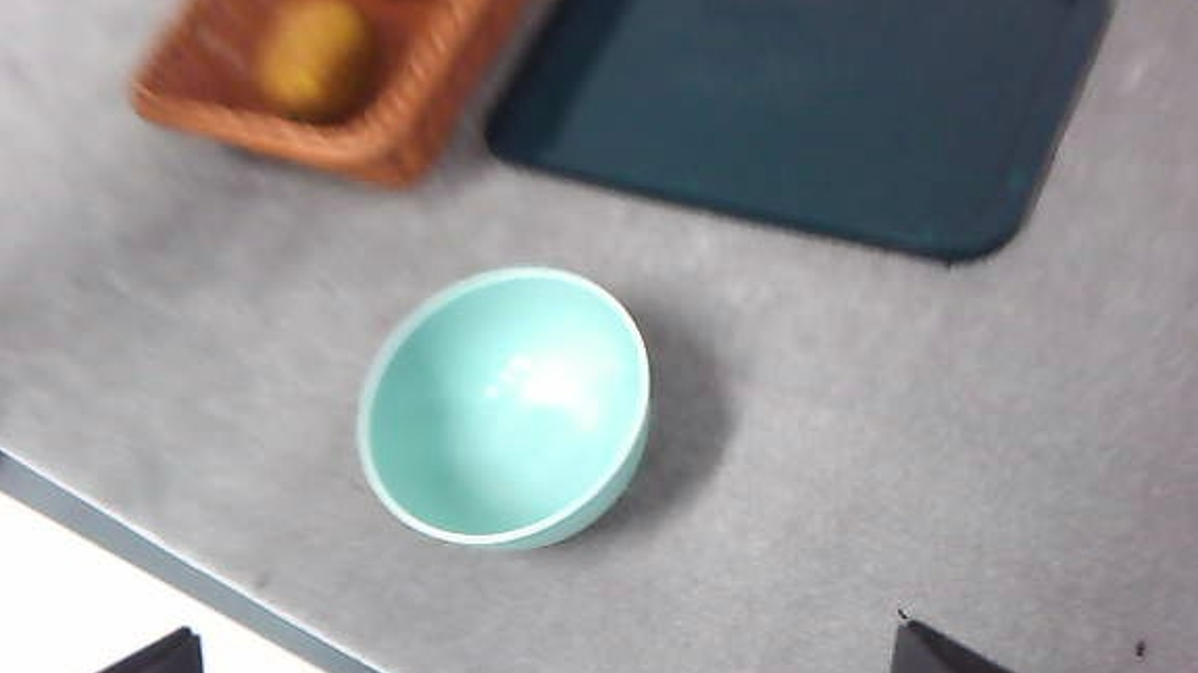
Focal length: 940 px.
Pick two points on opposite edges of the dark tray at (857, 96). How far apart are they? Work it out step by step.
Physical size ≈ 26.7 cm
Opposite edges: (552, 17), (1062, 125)
Size in pixels = √((1062 − 552)² + (125 − 17)²) = 521 px
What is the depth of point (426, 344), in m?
0.401
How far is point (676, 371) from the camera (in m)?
0.411
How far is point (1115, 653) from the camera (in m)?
0.312
